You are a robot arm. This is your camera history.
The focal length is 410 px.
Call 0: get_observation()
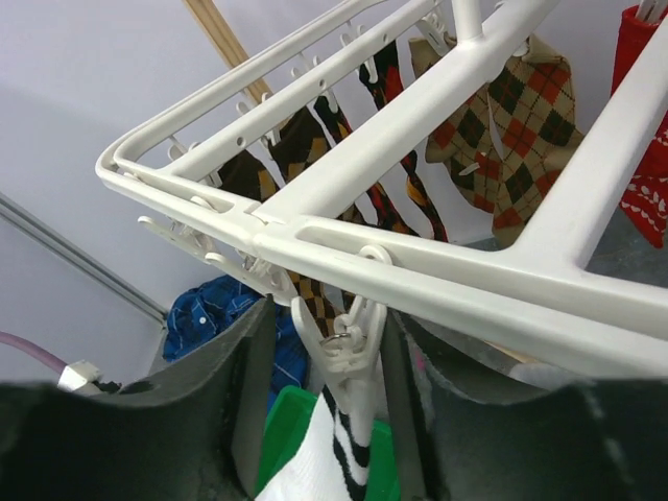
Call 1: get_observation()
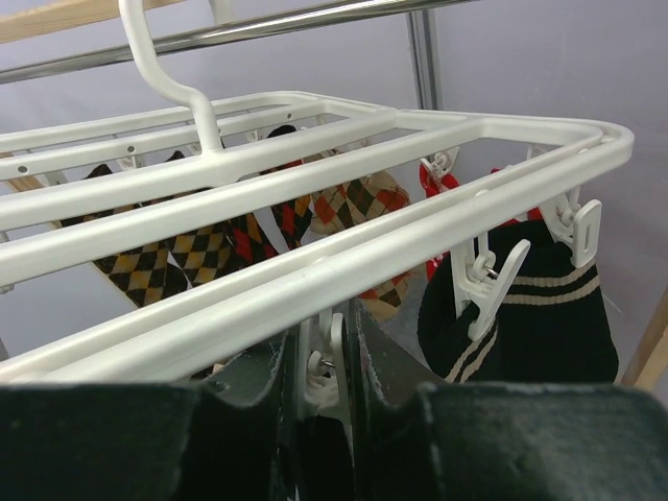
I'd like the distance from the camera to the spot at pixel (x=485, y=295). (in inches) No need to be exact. 8 inches, roughly.
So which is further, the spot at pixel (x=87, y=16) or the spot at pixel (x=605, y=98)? The spot at pixel (x=605, y=98), I'd say.
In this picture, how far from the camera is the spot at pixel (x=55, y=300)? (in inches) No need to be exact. 26 inches, roughly.
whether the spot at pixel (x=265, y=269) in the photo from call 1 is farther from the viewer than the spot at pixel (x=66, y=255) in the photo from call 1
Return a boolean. False
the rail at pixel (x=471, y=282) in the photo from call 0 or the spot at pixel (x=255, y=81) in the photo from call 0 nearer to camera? The rail at pixel (x=471, y=282) in the photo from call 0 sits closer.
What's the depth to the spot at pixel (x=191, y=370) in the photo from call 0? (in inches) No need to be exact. Looks like 3 inches.
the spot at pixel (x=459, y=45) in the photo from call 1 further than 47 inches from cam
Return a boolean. False
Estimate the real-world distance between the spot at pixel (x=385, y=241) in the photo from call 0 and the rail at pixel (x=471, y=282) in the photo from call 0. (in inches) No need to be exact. ~1 inch
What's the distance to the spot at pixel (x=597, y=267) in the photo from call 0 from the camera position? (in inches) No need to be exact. It's 24 inches away.
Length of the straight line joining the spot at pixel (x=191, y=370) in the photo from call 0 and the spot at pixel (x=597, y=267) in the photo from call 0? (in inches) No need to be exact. About 27 inches apart.
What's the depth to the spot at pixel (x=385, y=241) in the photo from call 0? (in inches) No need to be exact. Estimated at 5 inches.
